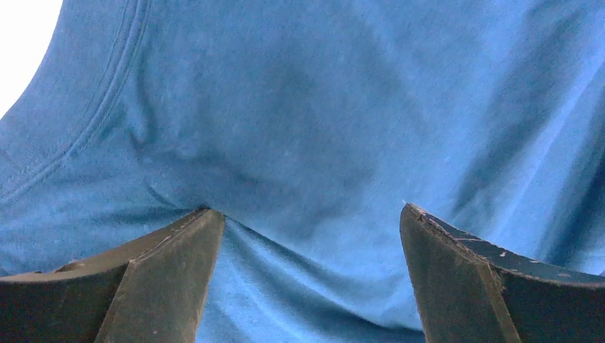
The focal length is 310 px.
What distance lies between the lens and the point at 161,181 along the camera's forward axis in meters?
0.14

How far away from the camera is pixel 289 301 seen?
193mm

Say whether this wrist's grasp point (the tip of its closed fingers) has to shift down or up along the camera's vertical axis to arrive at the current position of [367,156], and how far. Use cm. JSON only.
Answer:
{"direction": "up", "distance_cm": 2.8}

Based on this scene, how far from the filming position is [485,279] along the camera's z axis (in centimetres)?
7.6

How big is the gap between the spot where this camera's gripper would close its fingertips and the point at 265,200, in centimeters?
2.6

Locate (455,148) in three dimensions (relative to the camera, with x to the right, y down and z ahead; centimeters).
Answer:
(9.0, -1.4, 18.8)

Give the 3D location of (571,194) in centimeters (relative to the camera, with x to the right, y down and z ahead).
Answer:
(19.8, 1.7, 22.8)

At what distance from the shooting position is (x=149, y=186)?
14.4cm

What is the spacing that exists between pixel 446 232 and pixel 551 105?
0.14m

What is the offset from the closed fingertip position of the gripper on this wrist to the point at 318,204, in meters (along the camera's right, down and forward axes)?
(0.006, -0.001, 0.022)

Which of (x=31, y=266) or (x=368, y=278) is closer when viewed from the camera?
(x=31, y=266)

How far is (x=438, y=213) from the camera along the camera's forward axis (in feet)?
0.65

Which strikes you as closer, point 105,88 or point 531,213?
point 105,88

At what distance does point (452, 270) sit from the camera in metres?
0.09

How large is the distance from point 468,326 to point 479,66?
145 mm

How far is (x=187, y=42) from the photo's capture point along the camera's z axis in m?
0.13

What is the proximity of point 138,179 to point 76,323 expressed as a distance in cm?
9.2

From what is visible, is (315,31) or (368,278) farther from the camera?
(368,278)

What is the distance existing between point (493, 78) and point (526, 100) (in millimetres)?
29

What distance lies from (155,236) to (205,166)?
2.16 inches

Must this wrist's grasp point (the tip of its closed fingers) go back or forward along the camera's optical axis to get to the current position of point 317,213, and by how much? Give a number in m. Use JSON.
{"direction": "forward", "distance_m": 0.024}

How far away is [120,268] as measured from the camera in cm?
7.4

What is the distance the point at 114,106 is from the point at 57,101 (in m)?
0.02

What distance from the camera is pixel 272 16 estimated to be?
12.8 centimetres

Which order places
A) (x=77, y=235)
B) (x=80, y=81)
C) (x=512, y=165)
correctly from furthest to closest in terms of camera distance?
(x=512, y=165) > (x=77, y=235) > (x=80, y=81)

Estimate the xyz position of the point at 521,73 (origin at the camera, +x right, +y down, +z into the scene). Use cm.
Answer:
(12.7, -5.8, 18.1)

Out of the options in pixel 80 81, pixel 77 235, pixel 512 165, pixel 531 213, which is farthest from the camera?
pixel 531 213
